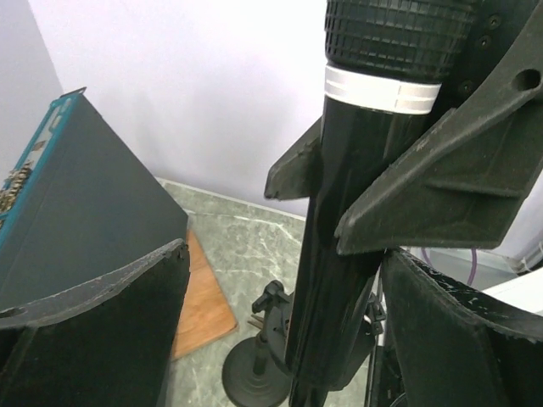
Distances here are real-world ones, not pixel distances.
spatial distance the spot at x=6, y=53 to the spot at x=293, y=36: 18.7 in
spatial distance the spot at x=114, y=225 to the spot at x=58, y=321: 18.3 in
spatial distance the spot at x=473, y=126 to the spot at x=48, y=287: 16.1 in
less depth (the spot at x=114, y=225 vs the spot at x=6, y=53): the spot at x=114, y=225
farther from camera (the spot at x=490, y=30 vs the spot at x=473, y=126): the spot at x=490, y=30
